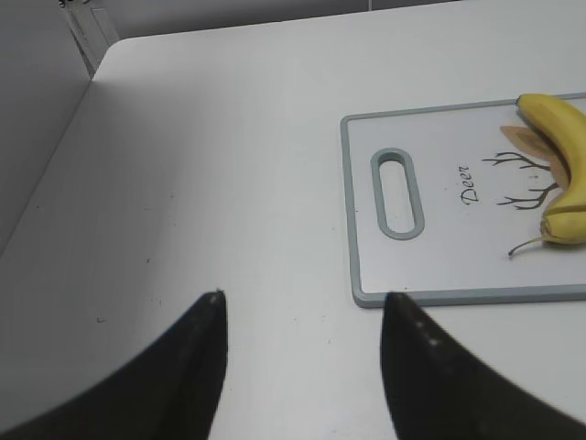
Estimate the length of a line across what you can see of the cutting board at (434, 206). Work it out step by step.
Real size ≈ 17.3 cm
Edge pixels: (347, 213), (551, 199)
Size in the image = √((551 - 347)² + (213 - 199)²) = 204 px
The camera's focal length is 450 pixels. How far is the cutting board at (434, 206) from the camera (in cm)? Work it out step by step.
Depth = focal length × real size / size in the image = 450 × 17.3 / 204 = 38.2 cm
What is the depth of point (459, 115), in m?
0.470
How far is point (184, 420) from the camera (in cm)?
8.3
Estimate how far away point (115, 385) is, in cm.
7.6
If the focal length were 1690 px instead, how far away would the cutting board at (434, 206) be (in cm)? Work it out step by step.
Depth = focal length × real size / size in the image = 1690 × 17.3 / 204 = 143.3 cm
